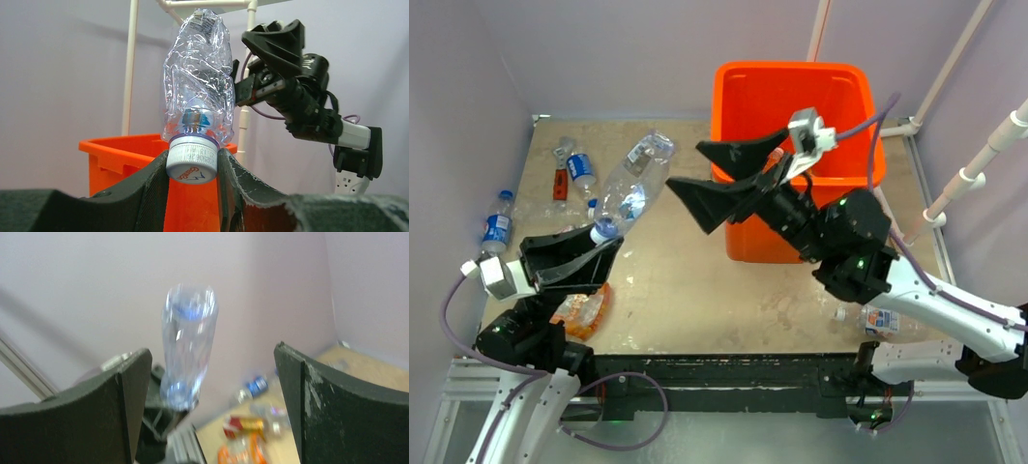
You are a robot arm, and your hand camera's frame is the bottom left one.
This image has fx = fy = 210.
Prompt: What is the depth value of the spot at (355, 437)? In inches, please.
Response: 3 inches

Prompt: Is the spot at (235, 312) in excess of 20 inches from the lens? Reply YES or NO.
Response: YES

Prompt: In this image, which is closer: the spot at (5, 316) or the spot at (191, 425)?
Response: the spot at (5, 316)

Prompt: Is it the spot at (369, 377) or the spot at (319, 408) that's closer to the camera?
Response: the spot at (319, 408)

Prompt: Is distance camera to the spot at (210, 417) smaller than 20 inches? Reply YES or NO.
Response: NO

